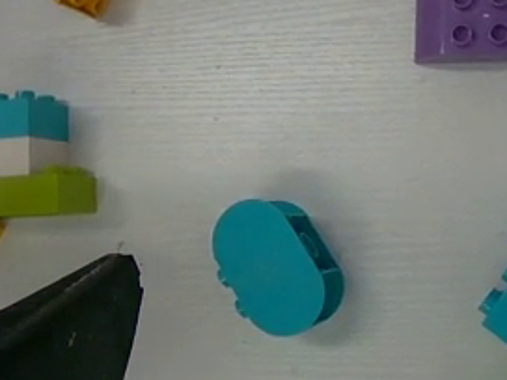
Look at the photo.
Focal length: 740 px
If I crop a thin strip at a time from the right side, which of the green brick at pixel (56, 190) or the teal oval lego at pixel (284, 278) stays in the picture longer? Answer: the green brick
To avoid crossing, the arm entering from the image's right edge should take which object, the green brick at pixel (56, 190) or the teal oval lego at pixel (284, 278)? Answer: the teal oval lego
